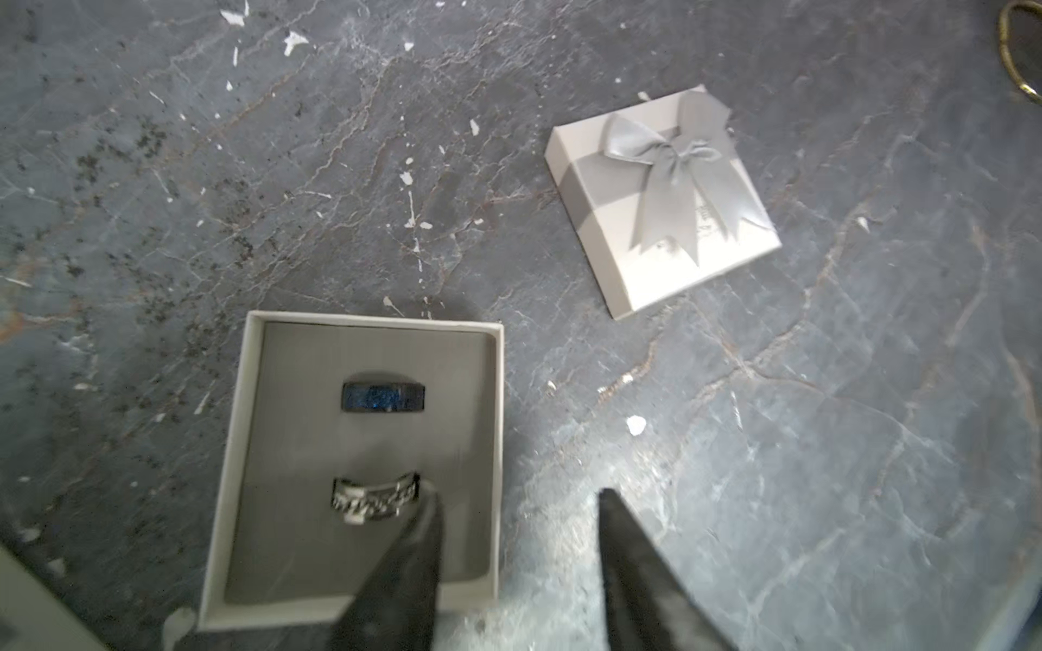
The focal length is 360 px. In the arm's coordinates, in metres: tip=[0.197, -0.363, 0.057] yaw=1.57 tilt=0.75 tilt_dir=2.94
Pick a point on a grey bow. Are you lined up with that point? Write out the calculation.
Grey bow: pixel (689, 161)
Spot straight below the gripper: (501, 489)
Error right in the image ≈ 0.070 m
Error up in the image ≈ 0.115 m
Image right, in the arm's axes = (cos(yaw), sin(yaw)) = (cos(1.57), sin(1.57)) = (0.001, 1.000)
Image up, in the arm's axes = (-sin(yaw), cos(yaw)) = (-1.000, 0.001)
Move = error right * image right + error up * image up = 0.070 * (0.001, 1.000) + 0.115 * (-1.000, 0.001) = (-0.115, 0.070) m
Goal = tip + move = (0.197, -0.363) + (-0.115, 0.070) = (0.082, -0.293) m
Length of the move = sqrt((-0.115)^2 + 0.070^2) = 0.135 m
Lined up (within 0.02 m)? 0.135 >= 0.02, so no
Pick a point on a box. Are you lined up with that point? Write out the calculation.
Box: pixel (291, 561)
Spot straight below the gripper: (501, 489)
Error right in the image ≈ -0.067 m
Error up in the image ≈ -0.018 m
Image right, in the arm's axes = (cos(yaw), sin(yaw)) = (cos(1.57), sin(1.57)) = (0.001, 1.000)
Image up, in the arm's axes = (-sin(yaw), cos(yaw)) = (-1.000, 0.001)
Move = error right * image right + error up * image up = -0.067 * (0.001, 1.000) + (-0.018) * (-1.000, 0.001) = (0.018, -0.067) m
Goal = tip + move = (0.197, -0.363) + (0.018, -0.067) = (0.215, -0.430) m
Length of the move = sqrt(0.018^2 + (-0.067)^2) = 0.069 m
Lined up (within 0.02 m)? 0.069 >= 0.02, so no
